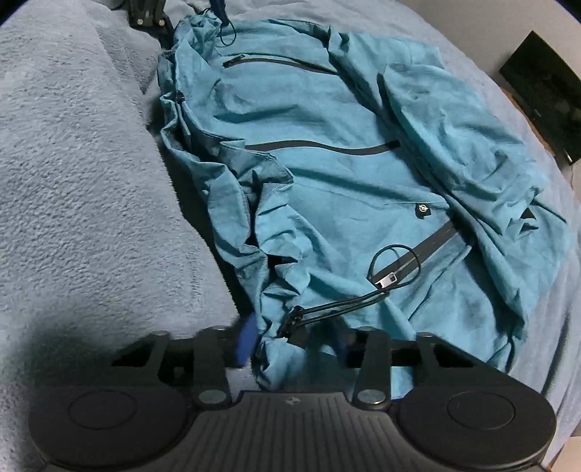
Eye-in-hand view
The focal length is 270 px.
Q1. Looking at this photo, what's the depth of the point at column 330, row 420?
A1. 0.051 m

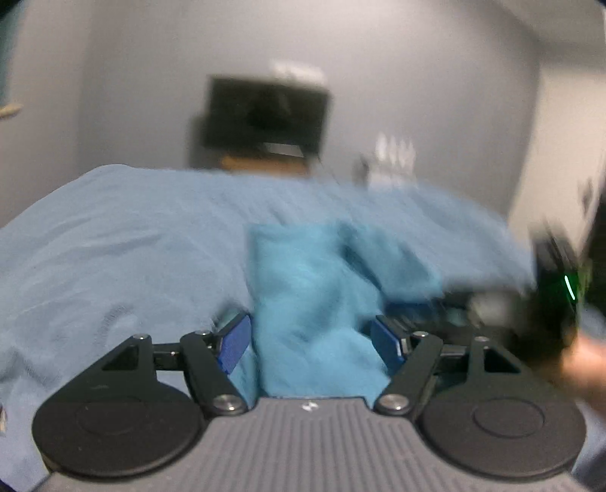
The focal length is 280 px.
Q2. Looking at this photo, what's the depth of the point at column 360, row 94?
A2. 1.737 m

